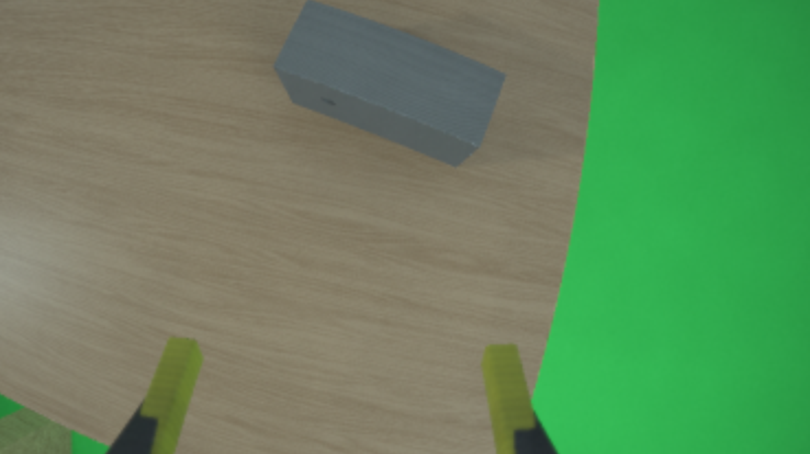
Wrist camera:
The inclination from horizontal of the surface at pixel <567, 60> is 0°.
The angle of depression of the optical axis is 85°.
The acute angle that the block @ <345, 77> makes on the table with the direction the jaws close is 22°.
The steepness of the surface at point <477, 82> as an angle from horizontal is 0°.
